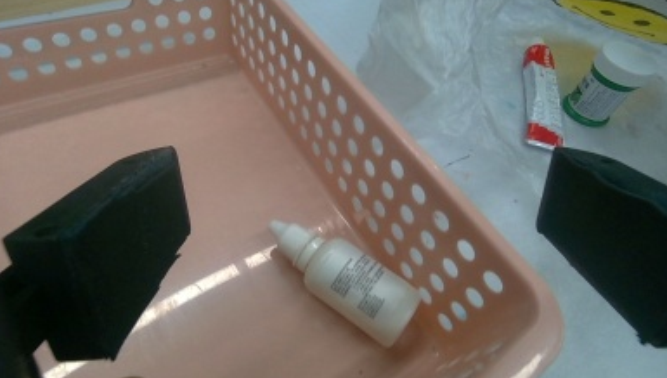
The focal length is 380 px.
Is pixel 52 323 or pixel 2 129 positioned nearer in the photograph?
pixel 52 323

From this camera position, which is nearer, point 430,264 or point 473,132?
point 430,264

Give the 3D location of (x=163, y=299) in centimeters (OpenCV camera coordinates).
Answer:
(-8.4, 5.5, 18.8)

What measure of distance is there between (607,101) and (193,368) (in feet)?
1.10

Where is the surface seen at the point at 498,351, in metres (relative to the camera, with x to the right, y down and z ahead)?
(0.053, 0.052, 0.120)

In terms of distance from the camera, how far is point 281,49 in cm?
21.8

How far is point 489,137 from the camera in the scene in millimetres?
278

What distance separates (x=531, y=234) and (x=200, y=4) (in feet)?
0.88

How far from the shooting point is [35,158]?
22.5 cm

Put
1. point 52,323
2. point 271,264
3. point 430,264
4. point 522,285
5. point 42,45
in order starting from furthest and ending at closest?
1. point 42,45
2. point 271,264
3. point 430,264
4. point 522,285
5. point 52,323

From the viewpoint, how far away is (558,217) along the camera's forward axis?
79 mm

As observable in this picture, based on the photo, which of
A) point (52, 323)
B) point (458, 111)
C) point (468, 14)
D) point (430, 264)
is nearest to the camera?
point (52, 323)

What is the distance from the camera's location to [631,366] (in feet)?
0.63

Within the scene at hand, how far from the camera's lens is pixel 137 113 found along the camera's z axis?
25.4 cm

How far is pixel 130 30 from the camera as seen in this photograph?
24.9 centimetres

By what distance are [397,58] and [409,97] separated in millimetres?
47

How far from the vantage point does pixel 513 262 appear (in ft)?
0.42

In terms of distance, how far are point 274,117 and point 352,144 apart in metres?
0.09

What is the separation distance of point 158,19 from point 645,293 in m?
0.29

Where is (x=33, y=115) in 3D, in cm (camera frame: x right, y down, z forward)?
(-19.1, -4.7, 24.3)

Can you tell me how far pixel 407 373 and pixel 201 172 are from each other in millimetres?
162

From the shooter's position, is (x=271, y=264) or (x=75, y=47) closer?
(x=271, y=264)

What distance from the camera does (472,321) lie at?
0.16m
